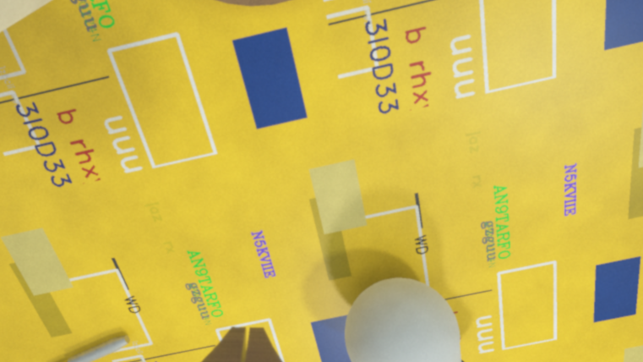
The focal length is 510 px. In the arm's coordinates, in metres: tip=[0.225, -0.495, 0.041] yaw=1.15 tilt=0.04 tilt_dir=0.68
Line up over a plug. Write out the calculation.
Plug: pixel (92, 354)
Spot straight below the gripper: (262, 168)
Offset right in the picture: about -0.089 m
Offset up in the picture: about -0.105 m
Picture right, in the arm's axes = (cos(yaw), sin(yaw)) = (cos(1.15), sin(1.15)) = (0.408, 0.913)
Picture up, in the arm's axes = (-sin(yaw), cos(yaw)) = (-0.913, 0.408)
Move = offset right * picture right + offset up * picture up = -0.089 * (0.408, 0.913) + (-0.105) * (-0.913, 0.408) = (0.060, -0.124) m
Target = tip + move = (0.225, -0.495) + (0.060, -0.124) = (0.285, -0.619) m
Distance to move = sqrt(0.060^2 + (-0.124)^2) = 0.138 m
Already lined up (within 0.02 m)? 0.138 >= 0.02, so no
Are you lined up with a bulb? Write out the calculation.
Bulb: pixel (406, 338)
Spot straight below the gripper: (262, 168)
Offset right in the picture: about 0.064 m
Offset up in the picture: about -0.057 m
Picture right, in the arm's axes = (cos(yaw), sin(yaw)) = (cos(1.15), sin(1.15)) = (0.408, 0.913)
Picture up, in the arm's axes = (-sin(yaw), cos(yaw)) = (-0.913, 0.408)
Move = offset right * picture right + offset up * picture up = 0.064 * (0.408, 0.913) + (-0.057) * (-0.913, 0.408) = (0.078, 0.035) m
Target = tip + move = (0.225, -0.495) + (0.078, 0.035) = (0.303, -0.460) m
Distance to move = sqrt(0.078^2 + 0.035^2) = 0.085 m
Lined up (within 0.02 m)? 0.085 >= 0.02, so no
